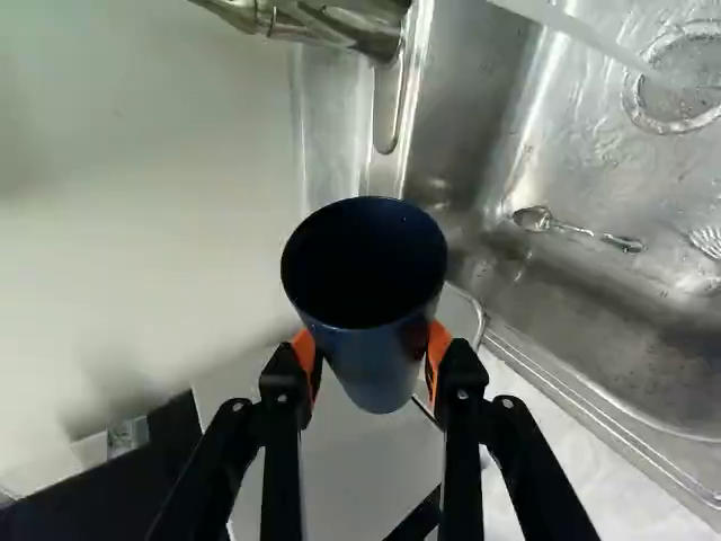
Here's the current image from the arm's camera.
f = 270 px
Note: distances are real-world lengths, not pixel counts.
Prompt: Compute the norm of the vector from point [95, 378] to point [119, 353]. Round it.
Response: 5 cm

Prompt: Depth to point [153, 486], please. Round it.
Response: 34 cm

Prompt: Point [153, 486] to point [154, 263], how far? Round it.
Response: 30 cm

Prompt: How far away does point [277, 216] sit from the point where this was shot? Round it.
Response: 47 cm

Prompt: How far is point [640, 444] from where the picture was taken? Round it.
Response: 23 cm

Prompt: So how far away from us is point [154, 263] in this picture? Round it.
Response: 40 cm

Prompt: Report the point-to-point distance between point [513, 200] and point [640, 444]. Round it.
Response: 36 cm

